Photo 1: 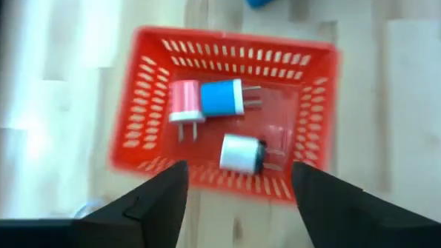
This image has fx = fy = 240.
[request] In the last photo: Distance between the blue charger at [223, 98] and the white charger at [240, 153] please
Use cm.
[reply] My estimate is 4.7 cm.
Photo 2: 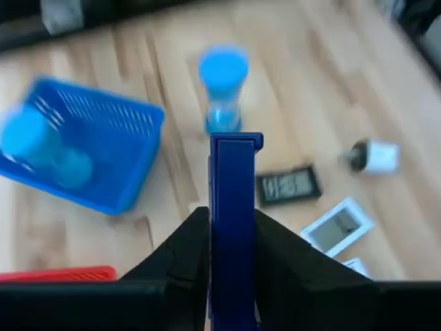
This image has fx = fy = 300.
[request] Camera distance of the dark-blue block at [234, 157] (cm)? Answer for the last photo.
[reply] Roughly 8.7 cm.
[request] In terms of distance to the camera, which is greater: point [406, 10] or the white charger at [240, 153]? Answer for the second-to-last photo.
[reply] point [406, 10]
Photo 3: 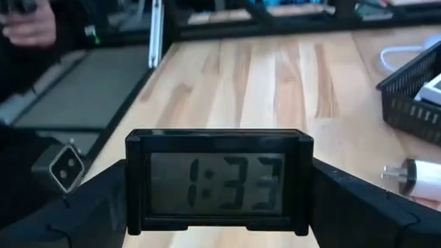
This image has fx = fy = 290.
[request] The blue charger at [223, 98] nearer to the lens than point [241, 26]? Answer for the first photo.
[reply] Yes
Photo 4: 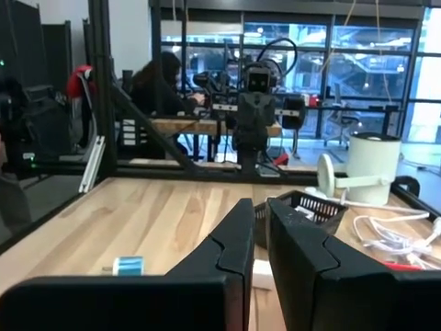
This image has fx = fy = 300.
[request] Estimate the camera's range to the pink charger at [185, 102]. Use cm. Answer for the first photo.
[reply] Roughly 20.2 cm from the viewpoint.
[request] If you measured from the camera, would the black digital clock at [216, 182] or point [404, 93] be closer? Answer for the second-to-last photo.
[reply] The black digital clock at [216, 182].
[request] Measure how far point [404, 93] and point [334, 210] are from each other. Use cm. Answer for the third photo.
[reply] ~36.0 cm
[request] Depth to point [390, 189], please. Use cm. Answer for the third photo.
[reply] Its depth is about 30.2 cm.
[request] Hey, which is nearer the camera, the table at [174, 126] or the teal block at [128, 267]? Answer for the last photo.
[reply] The teal block is closer.
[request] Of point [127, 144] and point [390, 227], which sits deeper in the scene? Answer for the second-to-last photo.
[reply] Point [127, 144], I'd say.
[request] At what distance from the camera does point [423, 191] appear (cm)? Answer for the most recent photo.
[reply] The depth is 295.9 cm.
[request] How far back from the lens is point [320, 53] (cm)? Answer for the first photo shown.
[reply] I'd say 17.4 cm.
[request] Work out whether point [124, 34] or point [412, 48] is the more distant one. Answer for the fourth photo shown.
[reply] The more distant is point [412, 48].
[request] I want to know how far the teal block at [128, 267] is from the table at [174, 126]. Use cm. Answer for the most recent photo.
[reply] Roughly 143.1 cm in a straight line.
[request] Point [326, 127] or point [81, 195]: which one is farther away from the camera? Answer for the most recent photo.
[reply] Point [326, 127], I'd say.
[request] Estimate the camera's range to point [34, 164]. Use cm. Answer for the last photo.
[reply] The depth is 80.9 cm.
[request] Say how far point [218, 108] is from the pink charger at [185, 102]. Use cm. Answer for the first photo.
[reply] Close to 2.8 cm.
